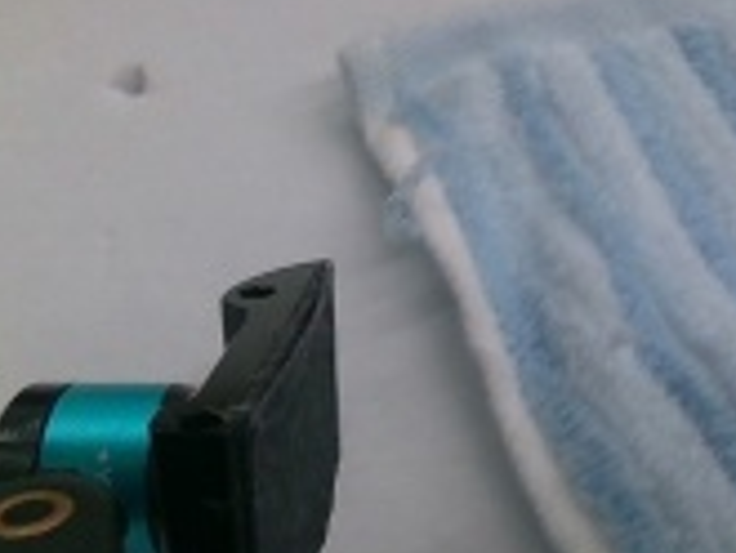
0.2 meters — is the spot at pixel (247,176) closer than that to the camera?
Yes
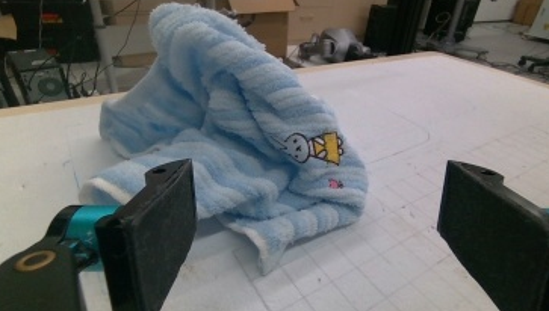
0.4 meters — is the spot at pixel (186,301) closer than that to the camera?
Yes
